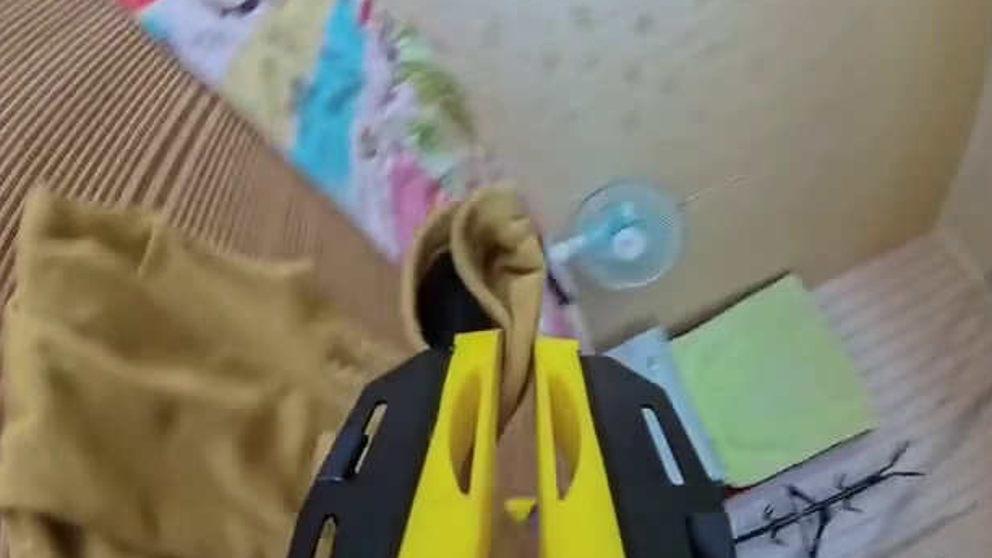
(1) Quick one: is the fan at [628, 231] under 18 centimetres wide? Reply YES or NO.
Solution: NO
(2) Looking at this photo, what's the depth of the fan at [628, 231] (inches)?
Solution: Its depth is about 59.2 inches.
